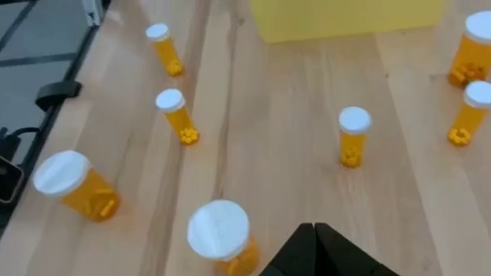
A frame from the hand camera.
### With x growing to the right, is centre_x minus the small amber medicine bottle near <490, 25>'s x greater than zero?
no

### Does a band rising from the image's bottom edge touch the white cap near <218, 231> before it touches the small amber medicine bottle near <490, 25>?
yes

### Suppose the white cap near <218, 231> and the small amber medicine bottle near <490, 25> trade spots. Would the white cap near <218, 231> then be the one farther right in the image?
yes

